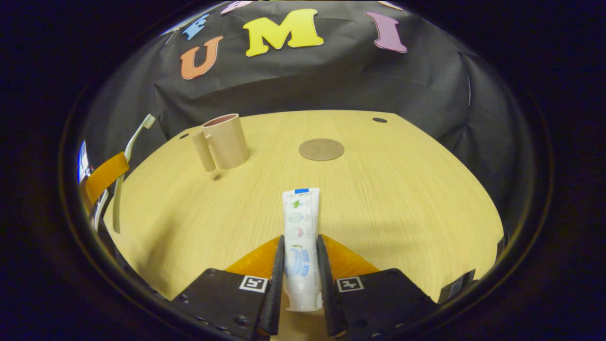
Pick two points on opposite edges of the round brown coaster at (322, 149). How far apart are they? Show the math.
True size: about 9.3 cm
Edges: (298, 149), (344, 149)
Apparent size = 344 - 298 = 46 px
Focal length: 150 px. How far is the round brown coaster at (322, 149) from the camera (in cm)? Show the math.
Depth = focal length * true size / apparent size = 150 * 9.3 / 46 = 30.3 cm
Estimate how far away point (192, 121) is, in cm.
65.2
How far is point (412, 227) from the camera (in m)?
0.145
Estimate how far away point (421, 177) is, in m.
0.211
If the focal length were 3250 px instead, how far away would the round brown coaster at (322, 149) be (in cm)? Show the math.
Depth = focal length * true size / apparent size = 3250 * 9.3 / 46 = 657.1 cm
